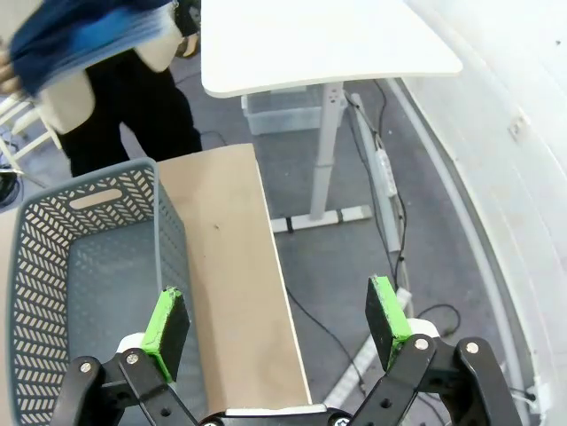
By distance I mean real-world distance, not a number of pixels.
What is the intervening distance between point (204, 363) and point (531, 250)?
1262mm

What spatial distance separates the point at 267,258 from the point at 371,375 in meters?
0.923

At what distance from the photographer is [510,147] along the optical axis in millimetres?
1032

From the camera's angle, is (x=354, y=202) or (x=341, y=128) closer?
(x=354, y=202)

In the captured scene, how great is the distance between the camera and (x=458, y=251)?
1347mm

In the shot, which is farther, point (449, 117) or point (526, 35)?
point (449, 117)

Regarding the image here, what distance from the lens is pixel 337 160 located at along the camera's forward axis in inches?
63.10

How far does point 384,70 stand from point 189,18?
6.021 ft

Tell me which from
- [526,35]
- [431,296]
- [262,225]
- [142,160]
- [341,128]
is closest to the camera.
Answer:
[142,160]

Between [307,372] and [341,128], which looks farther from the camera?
[341,128]

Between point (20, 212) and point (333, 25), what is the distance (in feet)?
2.440

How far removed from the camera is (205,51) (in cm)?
64.4

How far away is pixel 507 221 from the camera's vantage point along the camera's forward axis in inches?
45.37

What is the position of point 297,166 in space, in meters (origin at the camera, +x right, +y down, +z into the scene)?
(0.067, -0.267, 1.595)

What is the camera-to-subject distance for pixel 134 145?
1.645m

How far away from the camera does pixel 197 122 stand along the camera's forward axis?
1.717 m

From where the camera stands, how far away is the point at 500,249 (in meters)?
1.233

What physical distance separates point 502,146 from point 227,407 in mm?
1318

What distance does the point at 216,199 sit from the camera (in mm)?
468

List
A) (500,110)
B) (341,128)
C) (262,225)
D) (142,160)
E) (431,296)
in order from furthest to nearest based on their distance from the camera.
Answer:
(341,128)
(431,296)
(500,110)
(262,225)
(142,160)

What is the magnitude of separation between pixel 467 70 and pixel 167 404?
5.051ft

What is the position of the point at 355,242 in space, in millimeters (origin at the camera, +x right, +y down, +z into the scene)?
(311, 98, 1376)

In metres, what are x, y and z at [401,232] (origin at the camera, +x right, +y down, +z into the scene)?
(0.530, 0.057, 1.390)
